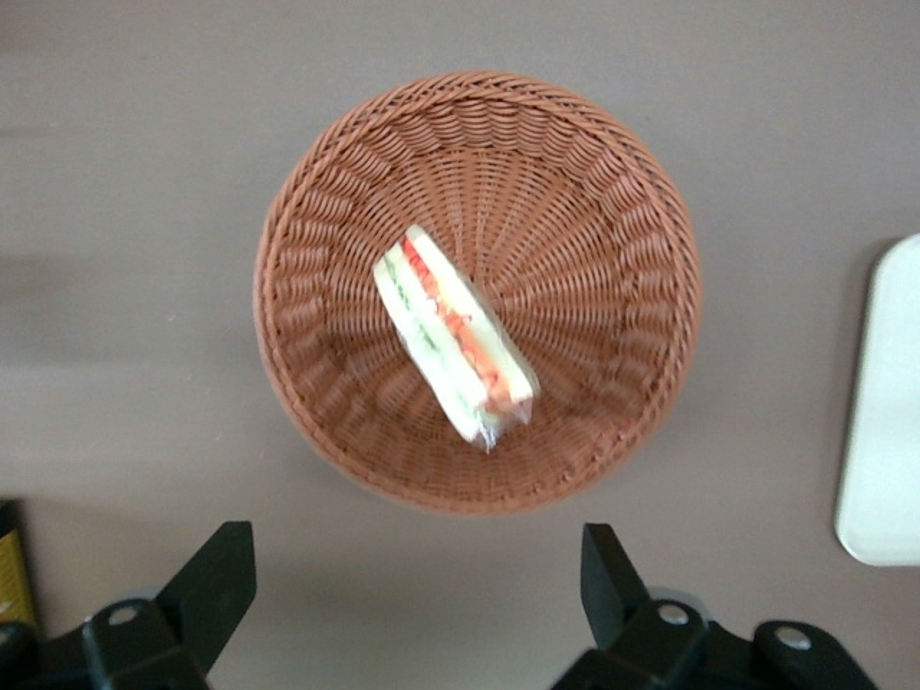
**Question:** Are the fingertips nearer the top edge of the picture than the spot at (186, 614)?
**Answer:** yes

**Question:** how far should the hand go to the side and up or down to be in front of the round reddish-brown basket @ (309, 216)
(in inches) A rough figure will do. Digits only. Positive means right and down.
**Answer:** [-3, -4]

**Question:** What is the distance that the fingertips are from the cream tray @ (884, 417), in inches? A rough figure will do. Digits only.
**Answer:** 17

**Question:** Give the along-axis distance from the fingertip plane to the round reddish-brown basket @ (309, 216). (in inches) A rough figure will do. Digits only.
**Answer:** 9

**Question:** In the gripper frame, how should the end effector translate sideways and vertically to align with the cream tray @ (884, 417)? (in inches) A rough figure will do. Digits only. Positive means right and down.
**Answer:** [14, 2]

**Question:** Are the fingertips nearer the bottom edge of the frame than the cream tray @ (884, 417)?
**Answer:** yes

